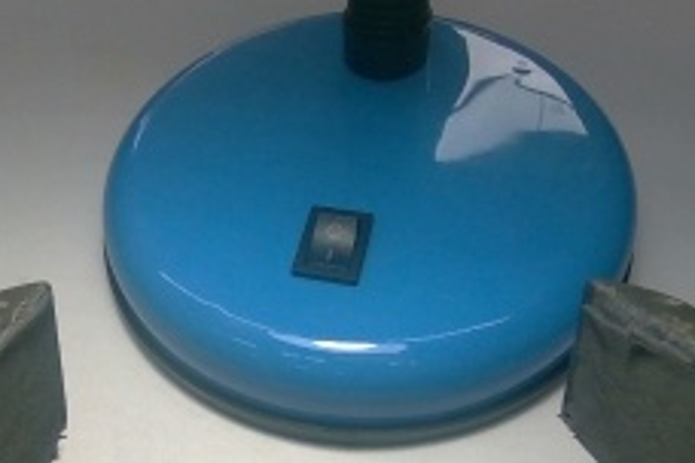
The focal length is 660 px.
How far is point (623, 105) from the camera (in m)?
0.211
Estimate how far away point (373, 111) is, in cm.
18.0
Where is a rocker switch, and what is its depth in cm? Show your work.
Location: (330, 245)
Edge pixels: (301, 239), (364, 250)
Apparent size = sqrt((364 - 301)**2 + (250 - 239)**2) = 64 px
Actual size ~ 1.5 cm
Depth = focal length * actual size / apparent size = 660 * 1.5 / 64 = 15.5 cm
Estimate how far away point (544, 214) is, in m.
0.157
